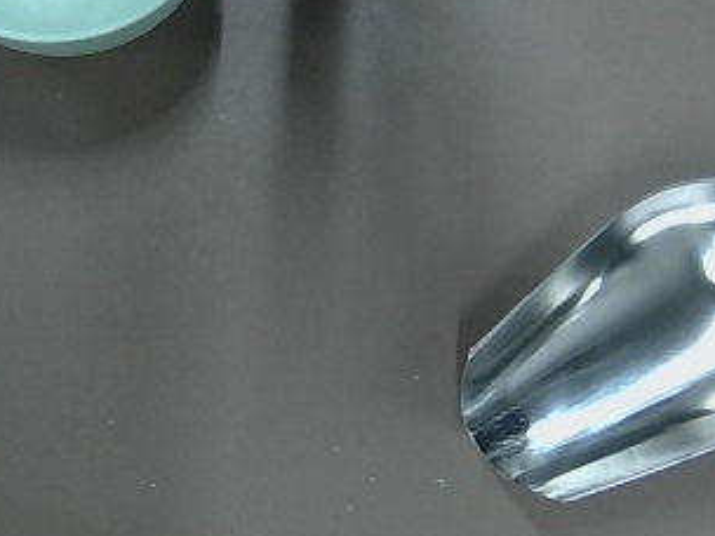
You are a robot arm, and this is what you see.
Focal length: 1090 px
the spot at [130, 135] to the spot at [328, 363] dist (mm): 126
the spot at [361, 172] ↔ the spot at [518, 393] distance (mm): 111
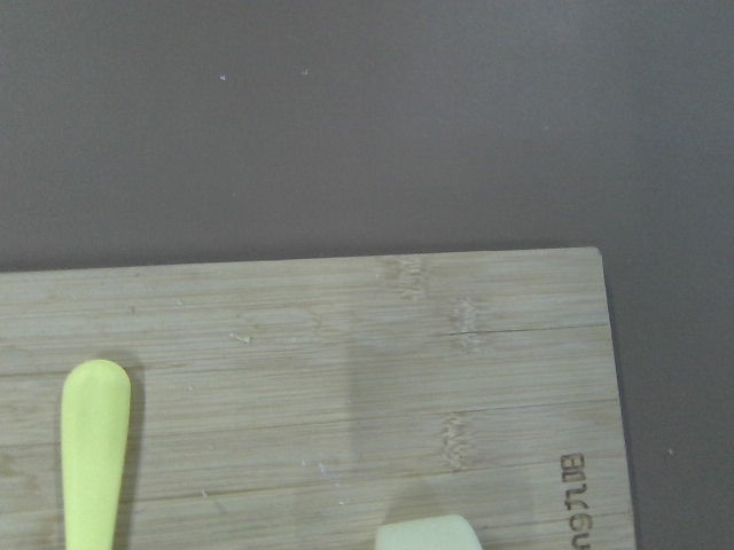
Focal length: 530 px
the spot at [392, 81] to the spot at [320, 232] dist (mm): 78
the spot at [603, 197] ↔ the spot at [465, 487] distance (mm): 146
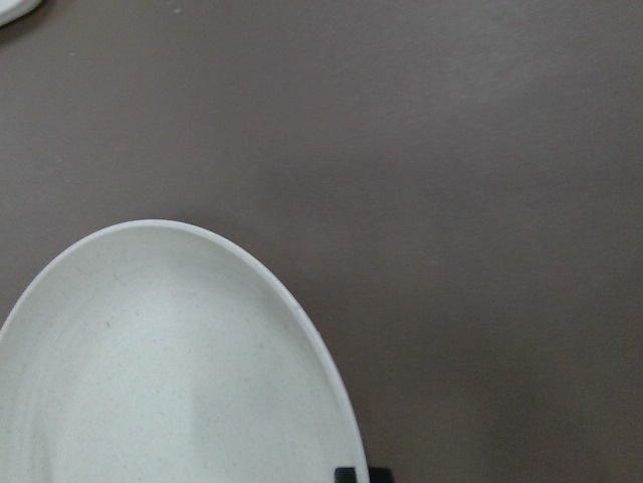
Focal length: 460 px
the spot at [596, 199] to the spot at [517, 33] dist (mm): 77
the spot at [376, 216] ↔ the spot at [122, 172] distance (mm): 142
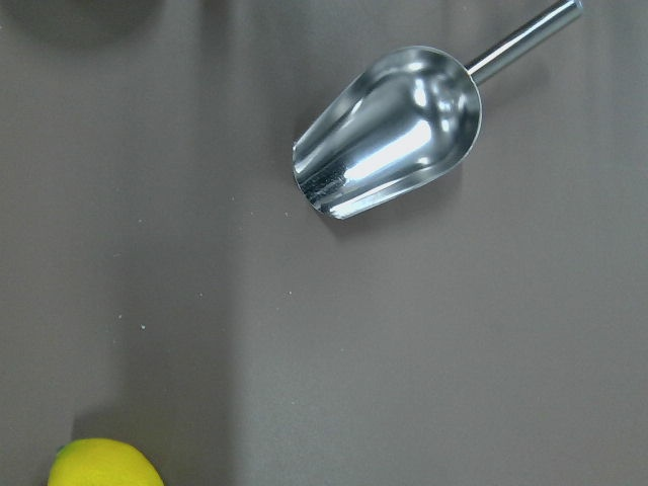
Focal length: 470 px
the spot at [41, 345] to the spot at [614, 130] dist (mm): 493
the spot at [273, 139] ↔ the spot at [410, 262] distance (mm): 148
